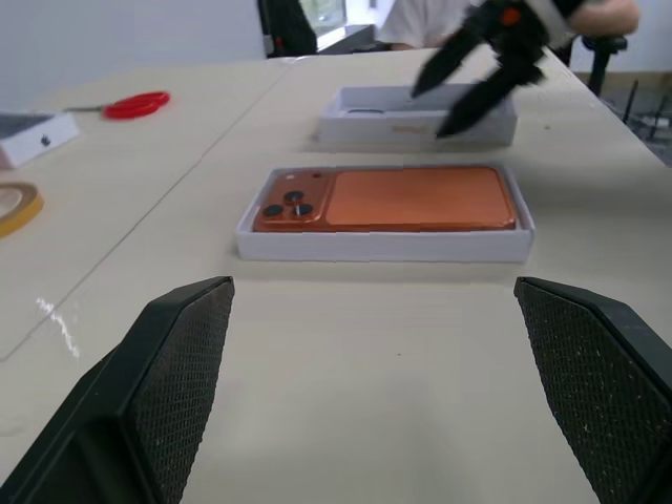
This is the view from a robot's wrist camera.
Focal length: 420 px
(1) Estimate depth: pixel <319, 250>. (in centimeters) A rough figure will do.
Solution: 25 cm
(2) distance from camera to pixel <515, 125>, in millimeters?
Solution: 357 mm
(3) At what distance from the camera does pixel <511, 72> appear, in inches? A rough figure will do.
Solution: 11 in
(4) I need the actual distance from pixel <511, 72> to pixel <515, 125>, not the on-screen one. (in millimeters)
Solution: 78 mm
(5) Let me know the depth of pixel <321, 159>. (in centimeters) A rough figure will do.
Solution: 38 cm
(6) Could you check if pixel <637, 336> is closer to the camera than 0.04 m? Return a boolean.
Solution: false
